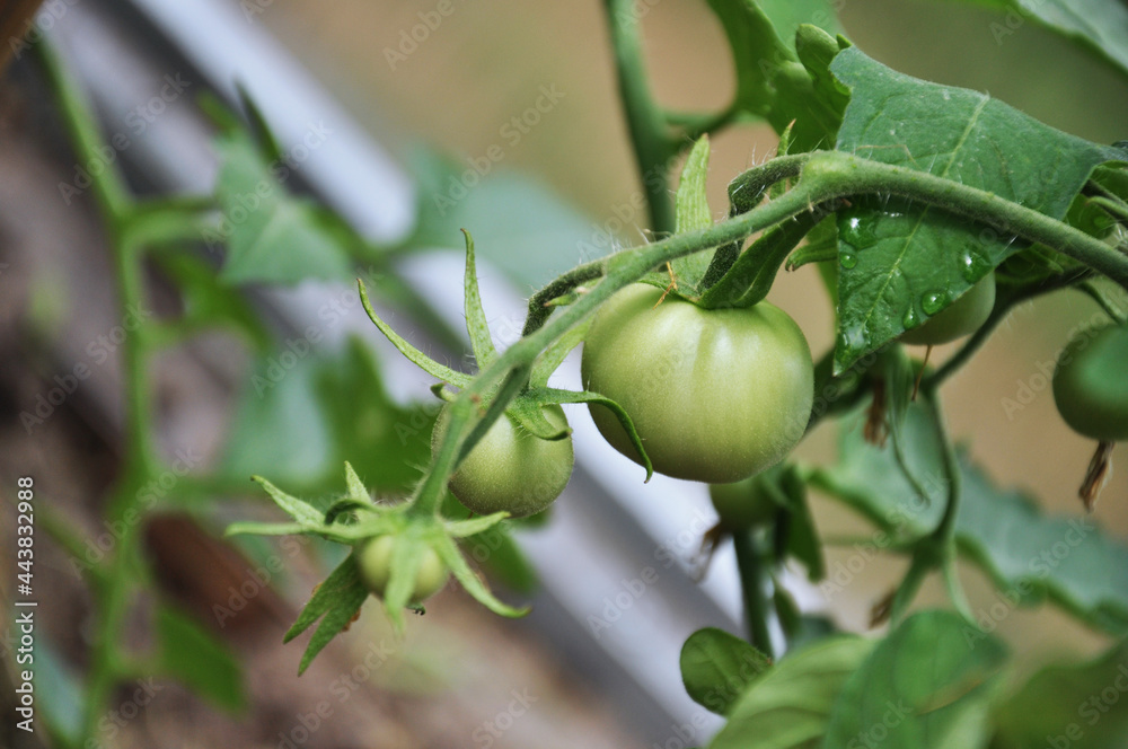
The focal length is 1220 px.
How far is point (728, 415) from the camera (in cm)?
21.2
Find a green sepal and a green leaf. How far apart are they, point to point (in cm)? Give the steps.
Green sepal: pixel (693, 217), depth: about 22.6 cm
Green leaf: pixel (926, 237), depth: about 21.1 cm
Difference in the image plane: about 3.9 cm
Depth difference = 22.6 - 21.1 = 1.5 cm
Distance = sqrt(difference in the image plane^2 + depth difference^2) = sqrt(3.9^2 + 1.5^2) = 4.2 cm
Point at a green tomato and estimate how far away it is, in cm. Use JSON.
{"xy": [701, 384], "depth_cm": 21.2}
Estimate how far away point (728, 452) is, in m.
0.212
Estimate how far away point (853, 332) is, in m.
0.211
